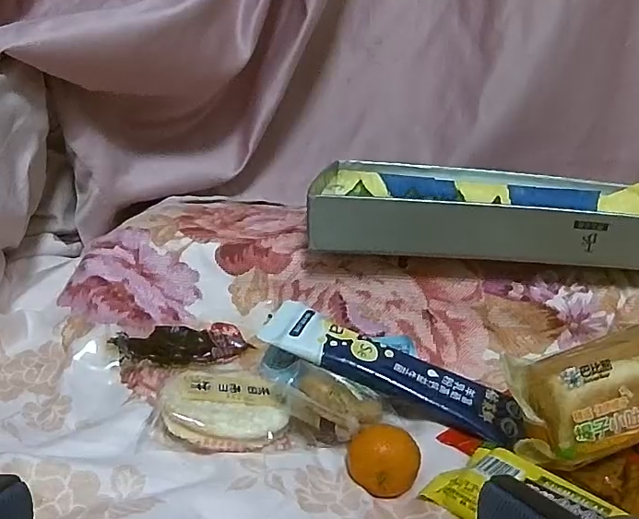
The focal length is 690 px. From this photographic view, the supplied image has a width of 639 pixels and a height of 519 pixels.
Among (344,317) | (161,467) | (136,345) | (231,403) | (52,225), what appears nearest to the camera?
(161,467)

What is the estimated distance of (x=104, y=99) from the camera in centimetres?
56.4

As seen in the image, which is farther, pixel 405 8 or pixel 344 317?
pixel 405 8

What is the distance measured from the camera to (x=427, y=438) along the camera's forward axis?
1.210 ft

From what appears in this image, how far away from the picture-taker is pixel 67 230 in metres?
0.577

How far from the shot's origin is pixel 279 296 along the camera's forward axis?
0.474 m

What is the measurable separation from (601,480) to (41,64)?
0.471 metres

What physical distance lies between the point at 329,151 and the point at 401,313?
0.339 metres

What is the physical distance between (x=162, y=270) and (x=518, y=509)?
1.291 ft

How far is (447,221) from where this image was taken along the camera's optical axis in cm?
42.6

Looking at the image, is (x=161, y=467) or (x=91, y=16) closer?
(x=161, y=467)

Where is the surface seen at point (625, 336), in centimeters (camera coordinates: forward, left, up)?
(34.1, -16.4, -3.8)

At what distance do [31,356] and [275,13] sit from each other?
401 millimetres

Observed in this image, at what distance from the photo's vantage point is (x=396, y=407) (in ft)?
1.288

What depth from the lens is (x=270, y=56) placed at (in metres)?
0.658

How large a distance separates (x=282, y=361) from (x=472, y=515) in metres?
0.159

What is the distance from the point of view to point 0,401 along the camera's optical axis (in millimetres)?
377

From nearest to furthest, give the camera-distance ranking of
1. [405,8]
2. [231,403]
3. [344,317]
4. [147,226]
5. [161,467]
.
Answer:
[161,467] → [231,403] → [344,317] → [147,226] → [405,8]

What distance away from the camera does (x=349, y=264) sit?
1.530 feet

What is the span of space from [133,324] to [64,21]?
0.824ft

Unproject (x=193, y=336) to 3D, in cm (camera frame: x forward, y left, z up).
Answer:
(43.5, 8.1, -4.9)

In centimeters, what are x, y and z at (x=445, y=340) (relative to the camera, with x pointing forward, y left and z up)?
(45.3, -8.5, -5.3)

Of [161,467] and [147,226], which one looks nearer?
[161,467]
